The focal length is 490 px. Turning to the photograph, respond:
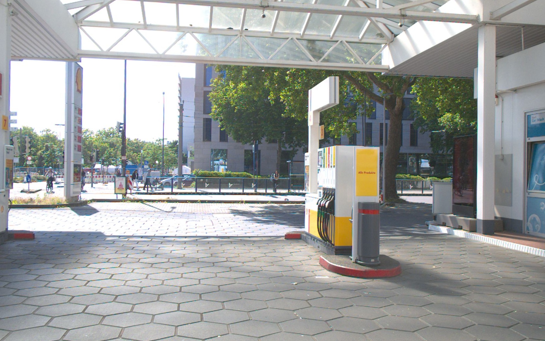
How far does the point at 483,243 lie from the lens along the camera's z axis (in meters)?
10.9

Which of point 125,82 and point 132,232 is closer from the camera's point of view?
point 132,232

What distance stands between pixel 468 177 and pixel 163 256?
27.6 ft

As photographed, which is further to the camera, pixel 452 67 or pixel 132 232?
pixel 452 67

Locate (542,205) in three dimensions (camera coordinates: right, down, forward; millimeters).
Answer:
(6166, 752, 11196)

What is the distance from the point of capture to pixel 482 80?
38.9 feet

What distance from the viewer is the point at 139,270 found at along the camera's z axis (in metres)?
7.53

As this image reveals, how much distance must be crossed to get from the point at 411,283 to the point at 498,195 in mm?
7172

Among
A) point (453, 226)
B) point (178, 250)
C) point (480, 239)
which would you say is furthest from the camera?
point (453, 226)

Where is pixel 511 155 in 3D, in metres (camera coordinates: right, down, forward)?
(6.00, -0.36, 12.31)

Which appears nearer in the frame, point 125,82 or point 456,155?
point 456,155

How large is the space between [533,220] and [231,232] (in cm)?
732

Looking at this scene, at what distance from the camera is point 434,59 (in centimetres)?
1556

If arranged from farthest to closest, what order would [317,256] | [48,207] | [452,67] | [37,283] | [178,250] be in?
1. [48,207]
2. [452,67]
3. [178,250]
4. [317,256]
5. [37,283]

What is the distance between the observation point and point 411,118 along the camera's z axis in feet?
255

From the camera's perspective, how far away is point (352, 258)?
800 cm

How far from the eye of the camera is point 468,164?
13.0m

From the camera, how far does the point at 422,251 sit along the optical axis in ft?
31.9

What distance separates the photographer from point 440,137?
67534 millimetres

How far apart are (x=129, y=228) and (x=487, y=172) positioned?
9183 mm

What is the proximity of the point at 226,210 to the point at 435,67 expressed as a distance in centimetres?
969

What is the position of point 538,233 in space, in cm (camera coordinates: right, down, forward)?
(610, 138, 1123)

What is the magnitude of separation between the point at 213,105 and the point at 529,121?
51250 mm
